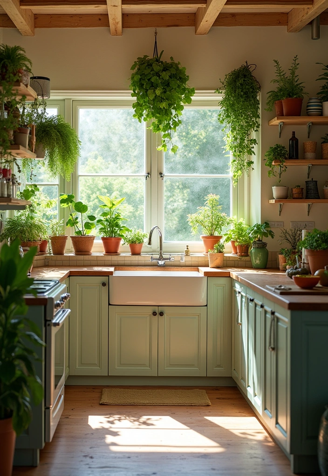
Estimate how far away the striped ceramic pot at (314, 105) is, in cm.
405.1
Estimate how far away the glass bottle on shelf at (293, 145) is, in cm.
410.2
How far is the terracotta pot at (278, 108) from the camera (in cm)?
406.6
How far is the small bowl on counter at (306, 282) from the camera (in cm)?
271.7
